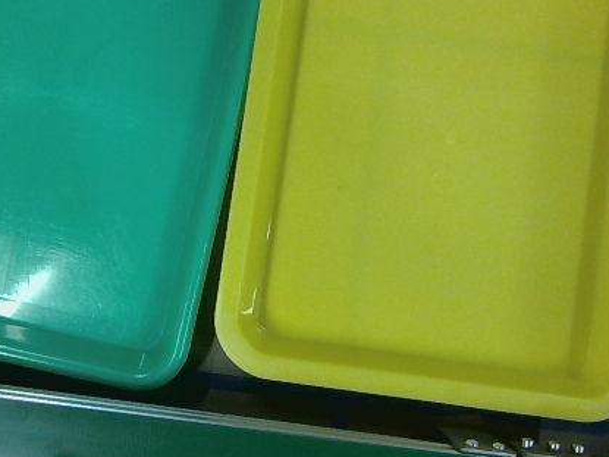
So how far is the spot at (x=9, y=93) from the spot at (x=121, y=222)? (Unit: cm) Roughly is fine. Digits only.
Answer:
11
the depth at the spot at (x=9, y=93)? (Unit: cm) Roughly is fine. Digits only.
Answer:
44
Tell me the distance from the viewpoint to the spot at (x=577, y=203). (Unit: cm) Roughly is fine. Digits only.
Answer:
44
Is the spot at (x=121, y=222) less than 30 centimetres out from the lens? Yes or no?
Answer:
no
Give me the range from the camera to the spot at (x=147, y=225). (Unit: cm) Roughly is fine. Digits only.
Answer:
44
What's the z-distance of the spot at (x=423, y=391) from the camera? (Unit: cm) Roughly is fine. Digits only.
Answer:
41
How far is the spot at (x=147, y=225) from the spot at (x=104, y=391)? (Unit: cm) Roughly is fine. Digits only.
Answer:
11
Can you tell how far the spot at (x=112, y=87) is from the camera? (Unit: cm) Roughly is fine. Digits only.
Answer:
45
